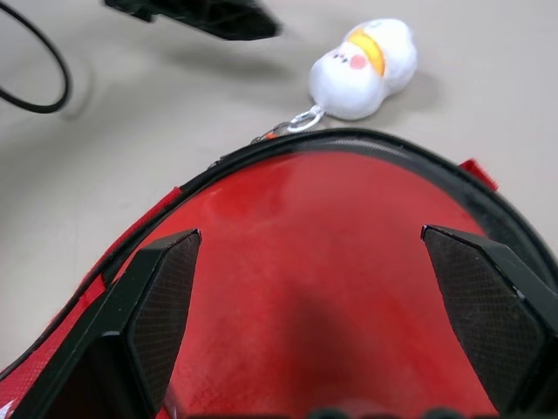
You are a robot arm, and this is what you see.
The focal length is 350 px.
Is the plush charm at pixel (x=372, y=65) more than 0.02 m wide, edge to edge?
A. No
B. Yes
B
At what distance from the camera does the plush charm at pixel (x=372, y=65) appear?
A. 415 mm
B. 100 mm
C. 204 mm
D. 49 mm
C
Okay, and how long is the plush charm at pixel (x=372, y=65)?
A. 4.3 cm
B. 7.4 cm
B
